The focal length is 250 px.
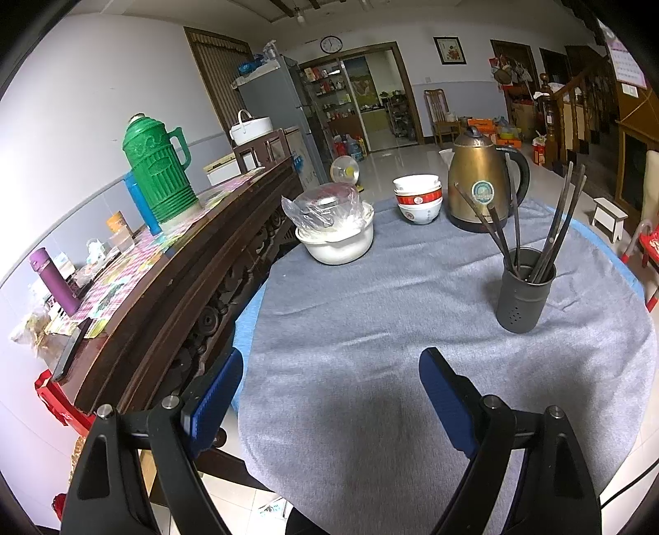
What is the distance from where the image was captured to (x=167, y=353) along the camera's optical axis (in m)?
0.338

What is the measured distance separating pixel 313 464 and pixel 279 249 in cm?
62.4

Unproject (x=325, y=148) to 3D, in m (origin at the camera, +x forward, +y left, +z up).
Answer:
(2.993, 0.052, 1.767)

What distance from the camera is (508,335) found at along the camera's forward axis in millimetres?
297

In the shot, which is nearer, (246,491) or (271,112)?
(246,491)

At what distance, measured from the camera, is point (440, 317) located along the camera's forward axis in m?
0.371

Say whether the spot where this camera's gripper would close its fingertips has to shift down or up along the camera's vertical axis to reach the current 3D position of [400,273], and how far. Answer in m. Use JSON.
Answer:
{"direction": "up", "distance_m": 0.052}

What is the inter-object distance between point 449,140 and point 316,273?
4.438 m

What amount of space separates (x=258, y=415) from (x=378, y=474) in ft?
0.637

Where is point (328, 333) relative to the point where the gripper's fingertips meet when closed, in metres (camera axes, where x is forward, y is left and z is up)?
(0.288, 0.000, -0.049)

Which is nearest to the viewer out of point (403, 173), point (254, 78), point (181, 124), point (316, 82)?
point (181, 124)

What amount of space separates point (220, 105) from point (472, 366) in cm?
288.0

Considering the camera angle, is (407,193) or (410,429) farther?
(407,193)

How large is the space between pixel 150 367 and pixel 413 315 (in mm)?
426

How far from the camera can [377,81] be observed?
11.665 feet

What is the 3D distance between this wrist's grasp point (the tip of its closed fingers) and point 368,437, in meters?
0.210

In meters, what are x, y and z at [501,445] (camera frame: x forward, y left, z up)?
(0.051, -0.052, -0.049)

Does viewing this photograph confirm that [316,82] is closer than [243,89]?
No

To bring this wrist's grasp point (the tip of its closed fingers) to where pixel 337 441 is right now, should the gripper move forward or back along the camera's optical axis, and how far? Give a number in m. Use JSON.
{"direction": "forward", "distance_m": 0.141}

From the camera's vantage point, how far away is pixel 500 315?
31.3cm

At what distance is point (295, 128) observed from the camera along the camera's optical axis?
7.100 feet

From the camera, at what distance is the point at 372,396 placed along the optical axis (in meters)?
0.307

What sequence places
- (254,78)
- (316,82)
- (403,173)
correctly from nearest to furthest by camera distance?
(254,78)
(403,173)
(316,82)

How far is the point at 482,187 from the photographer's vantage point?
0.436 m

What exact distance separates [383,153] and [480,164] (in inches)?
160.99

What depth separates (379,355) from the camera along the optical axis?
35.3 cm

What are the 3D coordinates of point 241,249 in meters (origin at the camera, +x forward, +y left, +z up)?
(0.580, 0.209, 0.081)
